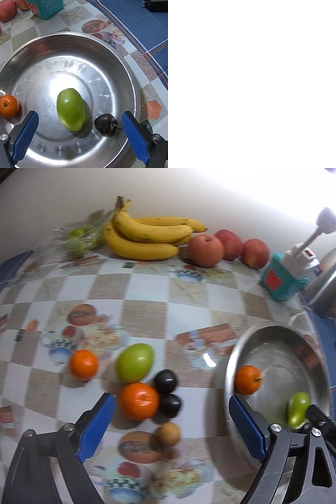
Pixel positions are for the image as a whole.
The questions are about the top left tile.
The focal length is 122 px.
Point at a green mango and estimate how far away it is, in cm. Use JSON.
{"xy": [71, 109], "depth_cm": 14.4}
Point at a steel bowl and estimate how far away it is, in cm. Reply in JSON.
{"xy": [131, 74], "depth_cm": 15.1}
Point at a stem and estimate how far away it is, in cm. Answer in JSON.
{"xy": [118, 127], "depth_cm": 14.7}
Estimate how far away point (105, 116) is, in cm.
15.0
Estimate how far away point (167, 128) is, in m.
0.141
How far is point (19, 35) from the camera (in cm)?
26.1
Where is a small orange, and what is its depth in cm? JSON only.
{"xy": [8, 105], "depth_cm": 16.4}
